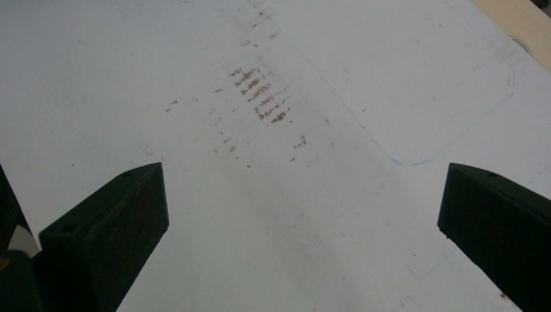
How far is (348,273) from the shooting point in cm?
23.9

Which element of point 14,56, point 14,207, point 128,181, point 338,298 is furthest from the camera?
point 14,56

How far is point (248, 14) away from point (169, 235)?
24.1 cm

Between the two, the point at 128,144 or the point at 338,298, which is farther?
the point at 128,144

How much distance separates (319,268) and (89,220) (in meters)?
0.21

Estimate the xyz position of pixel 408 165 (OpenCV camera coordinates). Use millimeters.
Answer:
(126, 10, 266)

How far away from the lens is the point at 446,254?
0.24m

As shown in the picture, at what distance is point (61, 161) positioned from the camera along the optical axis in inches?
10.20

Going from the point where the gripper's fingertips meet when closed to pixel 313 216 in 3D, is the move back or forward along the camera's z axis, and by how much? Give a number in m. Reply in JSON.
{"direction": "forward", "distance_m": 0.139}

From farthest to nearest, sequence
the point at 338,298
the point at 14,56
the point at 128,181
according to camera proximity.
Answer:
the point at 14,56 > the point at 338,298 > the point at 128,181

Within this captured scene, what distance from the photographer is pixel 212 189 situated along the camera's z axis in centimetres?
25.6

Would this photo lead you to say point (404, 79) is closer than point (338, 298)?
No

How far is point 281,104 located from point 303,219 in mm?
112

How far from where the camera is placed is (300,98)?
28.2 cm

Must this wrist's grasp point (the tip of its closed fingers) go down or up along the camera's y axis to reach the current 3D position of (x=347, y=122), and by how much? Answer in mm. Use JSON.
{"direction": "up", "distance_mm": 39}

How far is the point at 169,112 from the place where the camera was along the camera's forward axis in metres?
0.28

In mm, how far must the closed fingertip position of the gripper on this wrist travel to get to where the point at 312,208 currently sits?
148

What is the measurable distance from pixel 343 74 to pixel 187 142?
0.559ft

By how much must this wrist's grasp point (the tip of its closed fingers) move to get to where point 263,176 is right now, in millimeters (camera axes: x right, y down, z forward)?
(-20, 12, 148)

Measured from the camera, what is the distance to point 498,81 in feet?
0.96

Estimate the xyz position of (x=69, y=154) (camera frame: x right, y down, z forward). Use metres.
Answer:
(-0.192, -0.001, 0.261)

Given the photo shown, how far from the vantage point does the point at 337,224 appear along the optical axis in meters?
0.25

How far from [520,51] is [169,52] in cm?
37.7

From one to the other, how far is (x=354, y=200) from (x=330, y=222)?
30 mm

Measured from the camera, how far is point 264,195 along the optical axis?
25.5cm

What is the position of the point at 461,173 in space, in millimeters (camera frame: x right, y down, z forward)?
(57, 5, 85)
